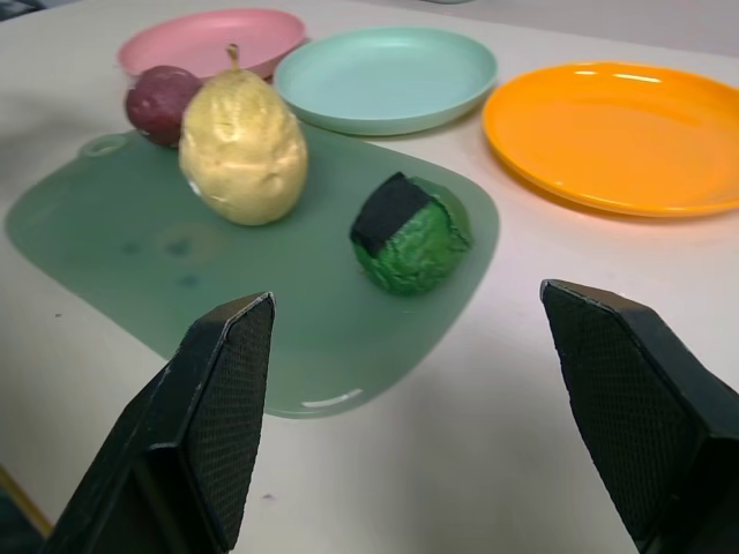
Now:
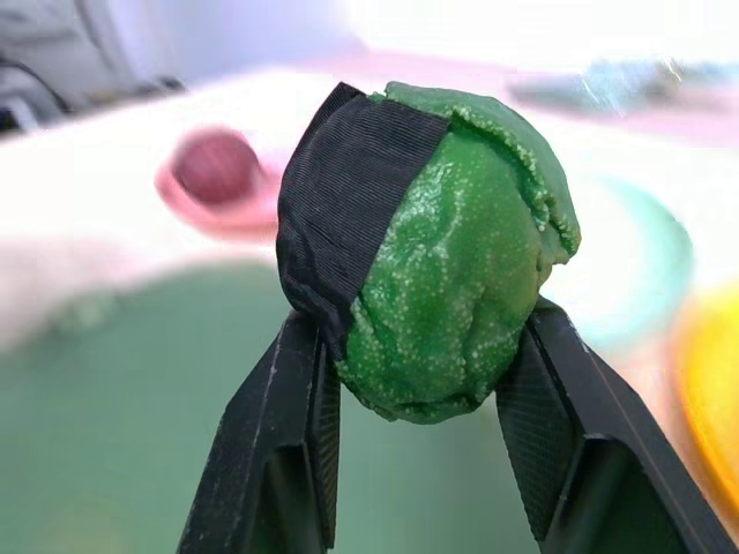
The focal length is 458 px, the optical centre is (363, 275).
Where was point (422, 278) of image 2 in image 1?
moved
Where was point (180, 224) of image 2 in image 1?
hidden
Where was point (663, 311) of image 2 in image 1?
[474, 97]
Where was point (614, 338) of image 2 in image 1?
[449, 112]
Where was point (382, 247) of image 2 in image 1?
moved
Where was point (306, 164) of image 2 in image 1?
on the gripper
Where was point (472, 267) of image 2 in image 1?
moved
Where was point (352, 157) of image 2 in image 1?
moved
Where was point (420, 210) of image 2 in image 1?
moved
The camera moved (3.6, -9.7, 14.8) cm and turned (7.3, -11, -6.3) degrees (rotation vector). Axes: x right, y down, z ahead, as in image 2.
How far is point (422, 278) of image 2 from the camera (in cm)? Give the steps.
Same point in image 1: it moved, so can't triangulate
Estimated depth: about 6.2 cm
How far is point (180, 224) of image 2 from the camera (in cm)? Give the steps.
Same point in image 1: hidden, so can't triangulate
Estimated depth: about 34.3 cm
